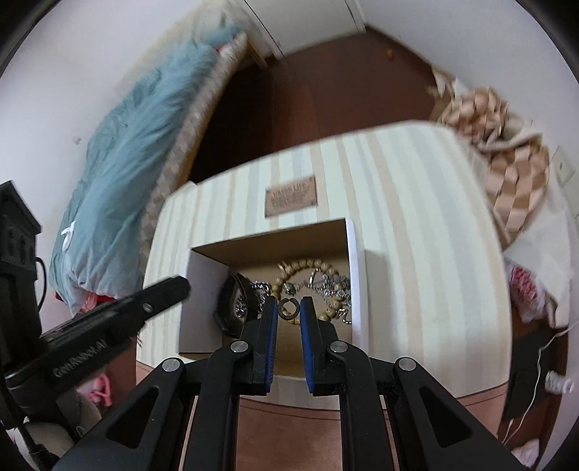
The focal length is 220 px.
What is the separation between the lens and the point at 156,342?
317 millimetres

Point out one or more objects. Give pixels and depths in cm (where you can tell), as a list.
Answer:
- small dark ring (288, 309)
- wooden bead bracelet (318, 265)
- black watch (232, 297): 27.1 cm
- white cardboard box (356, 275): 14.6 cm

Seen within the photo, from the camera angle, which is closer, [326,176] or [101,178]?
[326,176]

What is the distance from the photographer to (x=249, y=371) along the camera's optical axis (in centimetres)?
7.1

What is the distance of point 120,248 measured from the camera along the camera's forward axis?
391mm

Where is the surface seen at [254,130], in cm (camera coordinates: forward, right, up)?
(118.3, -19.9, 68.2)

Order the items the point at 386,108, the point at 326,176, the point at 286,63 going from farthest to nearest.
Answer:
the point at 286,63 > the point at 386,108 > the point at 326,176

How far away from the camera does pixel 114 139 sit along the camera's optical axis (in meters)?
1.152

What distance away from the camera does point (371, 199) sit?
0.779 ft

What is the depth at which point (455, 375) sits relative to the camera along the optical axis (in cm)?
13.6

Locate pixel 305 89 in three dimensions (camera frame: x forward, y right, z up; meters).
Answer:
(1.144, 0.112, 0.978)

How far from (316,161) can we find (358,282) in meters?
0.205

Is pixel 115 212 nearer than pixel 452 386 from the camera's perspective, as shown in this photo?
No

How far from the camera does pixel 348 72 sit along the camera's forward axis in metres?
1.049

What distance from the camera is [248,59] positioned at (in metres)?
1.588

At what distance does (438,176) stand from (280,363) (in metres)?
0.274

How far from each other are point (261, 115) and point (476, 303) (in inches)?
56.13

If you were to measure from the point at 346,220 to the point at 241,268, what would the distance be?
0.539 ft
